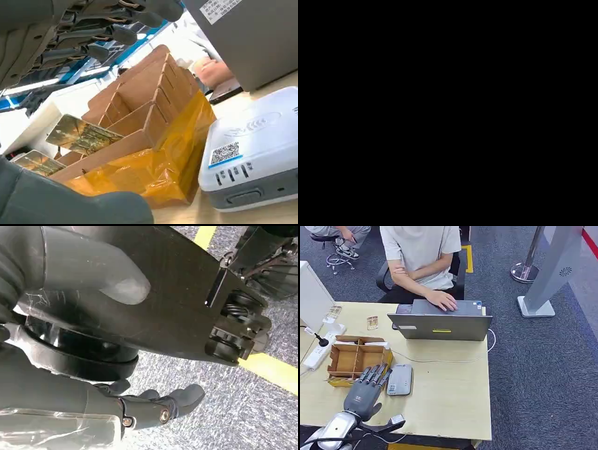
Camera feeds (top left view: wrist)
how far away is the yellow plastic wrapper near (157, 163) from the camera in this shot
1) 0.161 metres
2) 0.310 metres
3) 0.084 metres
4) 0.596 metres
1)
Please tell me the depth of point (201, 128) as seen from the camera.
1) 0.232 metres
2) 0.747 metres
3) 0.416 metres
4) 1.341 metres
1)
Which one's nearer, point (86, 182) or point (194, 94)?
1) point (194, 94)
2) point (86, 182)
2)
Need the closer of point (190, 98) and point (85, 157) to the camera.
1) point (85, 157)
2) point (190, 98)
1)
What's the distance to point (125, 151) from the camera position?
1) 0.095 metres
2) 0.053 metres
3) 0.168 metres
3)
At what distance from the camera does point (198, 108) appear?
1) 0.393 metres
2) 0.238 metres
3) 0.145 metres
2)
